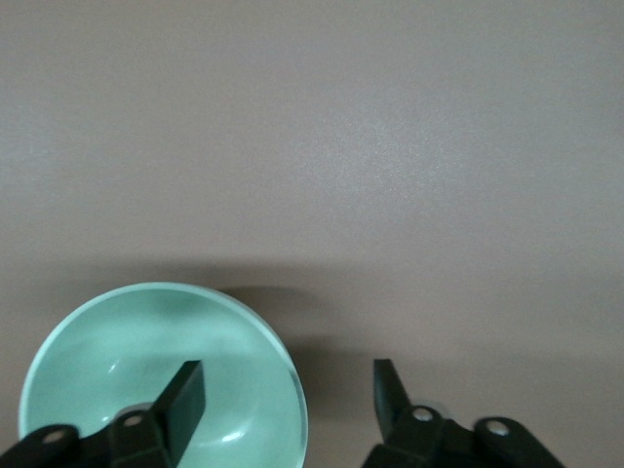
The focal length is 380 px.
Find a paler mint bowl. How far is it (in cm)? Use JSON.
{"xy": [111, 356], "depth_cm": 20.8}
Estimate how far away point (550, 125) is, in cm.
21.5
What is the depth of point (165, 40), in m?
0.215
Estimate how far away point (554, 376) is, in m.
0.221
